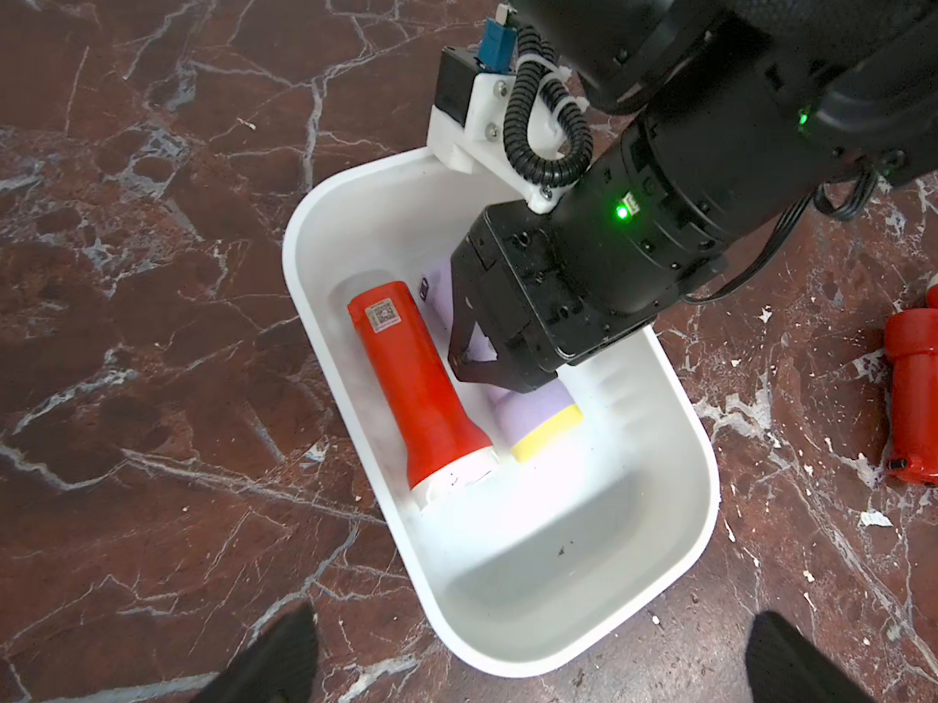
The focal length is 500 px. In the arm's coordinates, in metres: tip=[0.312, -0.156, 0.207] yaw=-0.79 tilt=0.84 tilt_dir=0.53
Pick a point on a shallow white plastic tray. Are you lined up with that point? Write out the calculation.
Shallow white plastic tray: pixel (541, 556)
Where the gripper would land if lowered straight down: (437, 575)
Gap right in the picture ~ 0.061 m
Gap up in the picture ~ 0.009 m
Picture right, in the arm's axes = (cos(yaw), sin(yaw)) = (cos(-0.79), sin(-0.79)) = (0.704, -0.710)
Picture up, in the arm's axes = (-sin(yaw), cos(yaw)) = (0.710, 0.704)
Move = gap right * picture right + gap up * picture up = 0.061 * (0.704, -0.710) + 0.009 * (0.710, 0.704) = (0.049, -0.037) m
New position = tip + move = (0.312, -0.156) + (0.049, -0.037) = (0.361, -0.193) m
Distance to move = sqrt(0.049**2 + (-0.037)**2) = 0.061 m
Lined up (within 0.02 m)? 0.061 >= 0.02, so no
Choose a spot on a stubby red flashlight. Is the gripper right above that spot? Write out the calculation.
Stubby red flashlight: pixel (919, 338)
Where the gripper would land if lowered straight down: (437, 575)
Gap right in the picture ~ 0.351 m
Gap up in the picture ~ 0.152 m
Picture right, in the arm's axes = (cos(yaw), sin(yaw)) = (cos(-0.79), sin(-0.79)) = (0.704, -0.710)
Picture up, in the arm's axes = (-sin(yaw), cos(yaw)) = (0.710, 0.704)
Move = gap right * picture right + gap up * picture up = 0.351 * (0.704, -0.710) + 0.152 * (0.710, 0.704) = (0.355, -0.142) m
New position = tip + move = (0.312, -0.156) + (0.355, -0.142) = (0.667, -0.298) m
Distance to move = sqrt(0.355**2 + (-0.142)**2) = 0.382 m
Lined up (within 0.02 m)? 0.382 >= 0.02, so no
